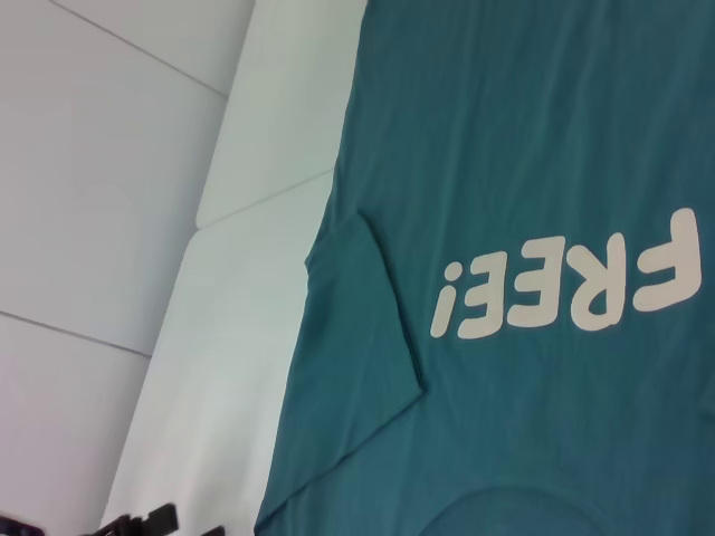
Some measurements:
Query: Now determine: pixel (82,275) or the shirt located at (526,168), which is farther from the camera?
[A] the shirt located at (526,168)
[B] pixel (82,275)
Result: B
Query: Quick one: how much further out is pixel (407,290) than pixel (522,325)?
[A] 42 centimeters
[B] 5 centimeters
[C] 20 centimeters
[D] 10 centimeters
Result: D
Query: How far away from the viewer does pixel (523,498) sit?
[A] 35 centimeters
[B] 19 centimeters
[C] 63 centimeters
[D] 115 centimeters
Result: A
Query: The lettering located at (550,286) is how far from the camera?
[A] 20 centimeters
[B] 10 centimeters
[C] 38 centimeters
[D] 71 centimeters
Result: C
